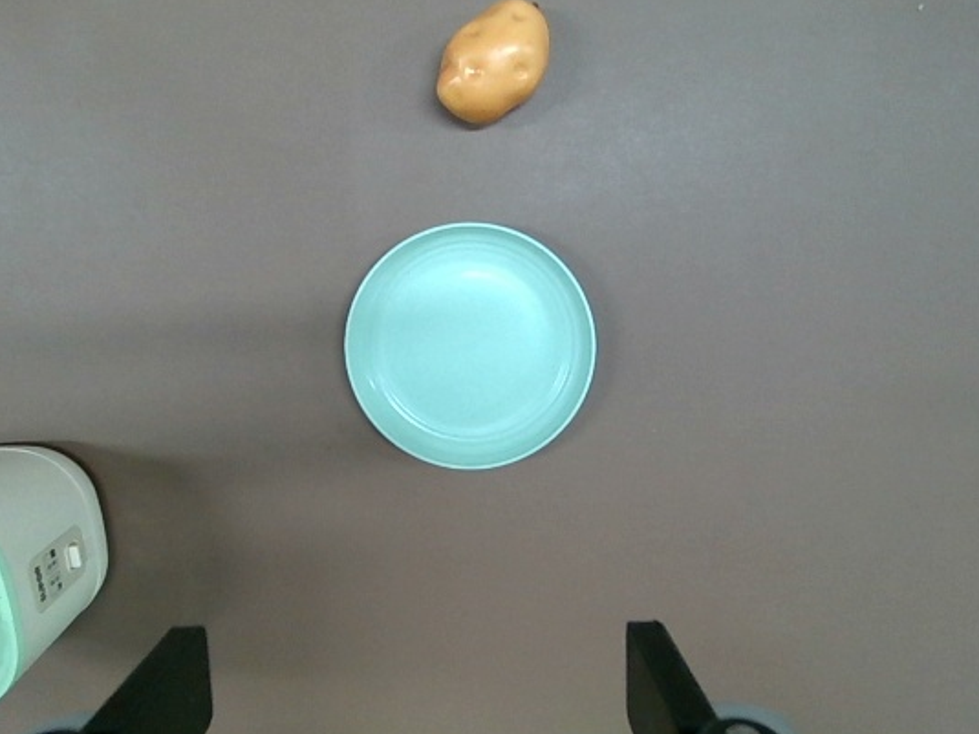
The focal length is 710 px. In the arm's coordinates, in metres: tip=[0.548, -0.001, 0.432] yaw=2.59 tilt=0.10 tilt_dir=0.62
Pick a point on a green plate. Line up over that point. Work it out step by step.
Green plate: at (471, 345)
Spot straight below the gripper: (479, 326)
Gap right in the image ≈ -0.007 m
Gap up in the image ≈ -0.016 m
Image right, in the arm's axes = (cos(yaw), sin(yaw)) = (cos(2.59), sin(2.59)) = (-0.852, 0.524)
Image up, in the arm's axes = (-sin(yaw), cos(yaw)) = (-0.524, -0.852)
Move = gap right × image right + gap up × image up = -0.007 × (-0.852, 0.524) + (-0.016) × (-0.524, -0.852) = (0.014, 0.010) m
New position = tip + move = (0.548, -0.001) + (0.014, 0.010) = (0.562, 0.009) m
Distance to move = √(0.014² + 0.010²) = 0.017 m
Lined up to begin with (within 0.02 m)? 0.017 < 0.02, so yes
